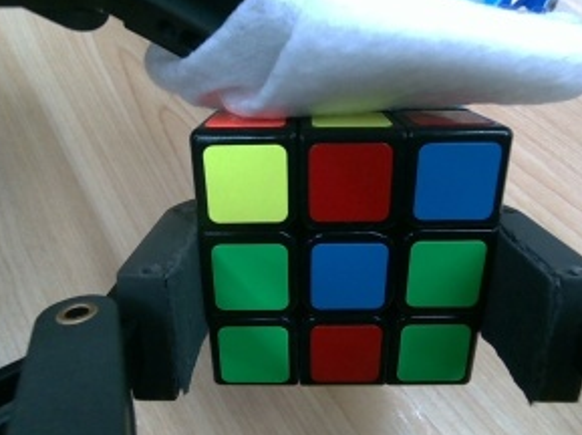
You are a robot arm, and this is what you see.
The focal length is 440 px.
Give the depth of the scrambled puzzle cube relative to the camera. 8 centimeters
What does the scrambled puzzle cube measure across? 5 centimeters
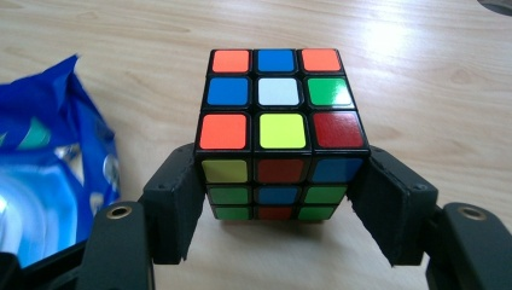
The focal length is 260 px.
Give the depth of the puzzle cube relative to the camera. 8 centimeters
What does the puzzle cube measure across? 5 centimeters
